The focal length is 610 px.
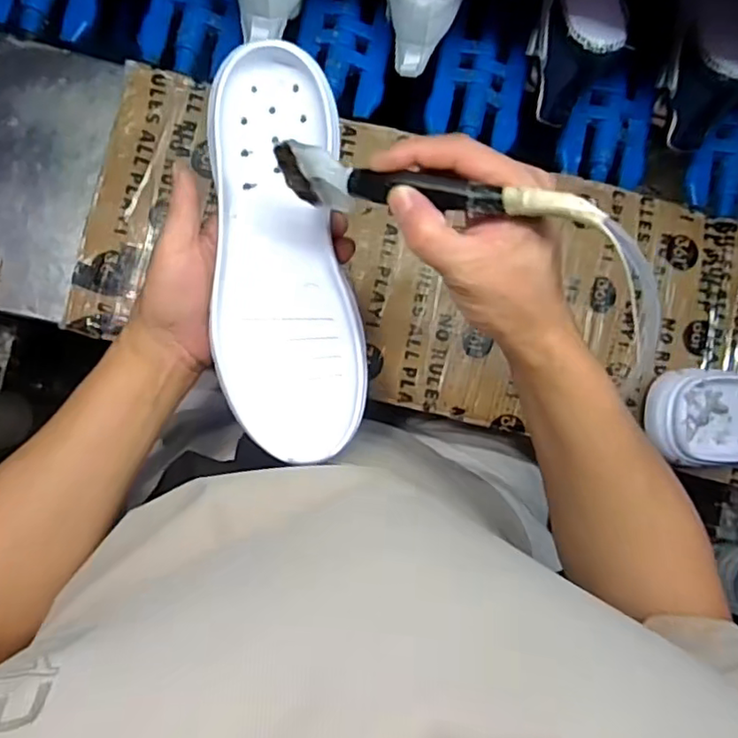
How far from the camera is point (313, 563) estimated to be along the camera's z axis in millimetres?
298

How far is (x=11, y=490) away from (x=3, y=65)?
390 millimetres

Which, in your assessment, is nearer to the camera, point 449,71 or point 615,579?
point 615,579

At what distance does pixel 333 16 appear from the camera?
601 millimetres

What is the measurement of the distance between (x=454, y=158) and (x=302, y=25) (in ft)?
1.292

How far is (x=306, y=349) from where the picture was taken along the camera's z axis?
1.388 ft

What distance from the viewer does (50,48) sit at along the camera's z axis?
541 mm

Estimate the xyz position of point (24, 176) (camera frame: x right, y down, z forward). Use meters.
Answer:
(-0.299, -0.167, 0.533)

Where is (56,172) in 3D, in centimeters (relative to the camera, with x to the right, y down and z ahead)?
(-27.4, -17.2, 53.7)

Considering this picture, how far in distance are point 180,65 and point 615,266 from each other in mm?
450

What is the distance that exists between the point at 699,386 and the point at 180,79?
0.539 meters

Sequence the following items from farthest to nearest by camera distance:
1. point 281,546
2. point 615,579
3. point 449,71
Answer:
point 449,71 > point 615,579 > point 281,546

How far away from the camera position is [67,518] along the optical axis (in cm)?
39.8

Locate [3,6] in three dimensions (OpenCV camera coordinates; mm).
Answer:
(-343, -341, 577)

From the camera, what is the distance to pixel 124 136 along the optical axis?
53.8 centimetres

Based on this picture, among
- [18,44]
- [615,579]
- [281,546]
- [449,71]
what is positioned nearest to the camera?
[281,546]

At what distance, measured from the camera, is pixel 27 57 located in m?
0.540

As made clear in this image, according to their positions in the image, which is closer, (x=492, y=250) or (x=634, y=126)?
(x=492, y=250)

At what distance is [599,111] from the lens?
632 millimetres

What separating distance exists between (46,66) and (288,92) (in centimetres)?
27.2

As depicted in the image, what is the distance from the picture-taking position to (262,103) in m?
0.416

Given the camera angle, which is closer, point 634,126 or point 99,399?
point 99,399

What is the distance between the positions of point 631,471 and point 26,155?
1.784ft
